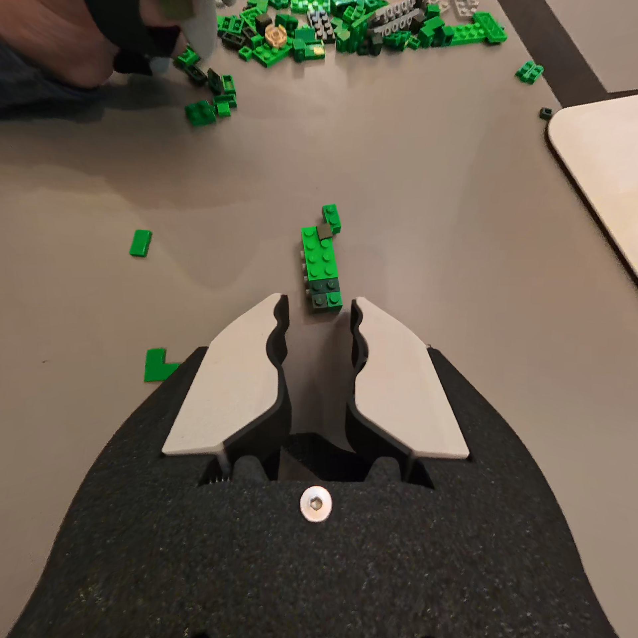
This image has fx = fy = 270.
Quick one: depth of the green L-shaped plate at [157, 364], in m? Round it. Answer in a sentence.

The green L-shaped plate at [157, 364] sits 0.14 metres from the camera.

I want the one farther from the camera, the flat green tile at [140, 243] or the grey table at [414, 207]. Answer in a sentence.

Ranking the flat green tile at [140, 243] and the grey table at [414, 207] by depth, the farther comes out as the grey table.

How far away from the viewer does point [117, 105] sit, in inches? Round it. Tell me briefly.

The distance between the lens and point [117, 105] is 7 inches.

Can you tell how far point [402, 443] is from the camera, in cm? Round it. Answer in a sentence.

Relative to the camera, point [402, 443] sits at a depth of 6 centimetres.

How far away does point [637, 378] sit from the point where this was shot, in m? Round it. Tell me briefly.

The distance from the camera to point [637, 378] is 0.15 metres.

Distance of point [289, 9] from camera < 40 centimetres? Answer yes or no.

Yes

